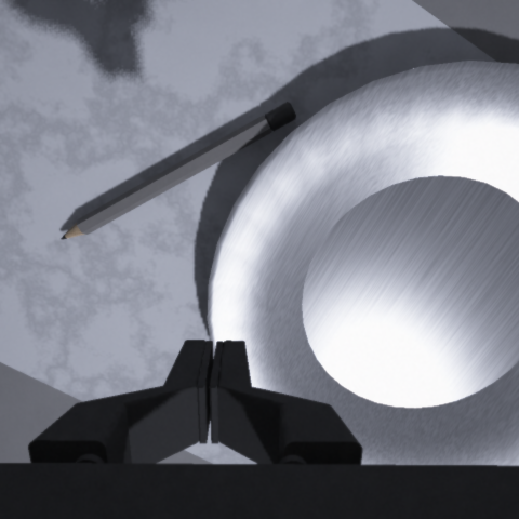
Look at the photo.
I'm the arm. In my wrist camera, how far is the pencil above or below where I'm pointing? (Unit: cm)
4.2 cm up
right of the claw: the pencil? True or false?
false
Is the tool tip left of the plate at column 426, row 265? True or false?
true
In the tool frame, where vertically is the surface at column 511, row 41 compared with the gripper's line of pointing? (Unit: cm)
10.1 cm up
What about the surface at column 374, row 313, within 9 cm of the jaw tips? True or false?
false
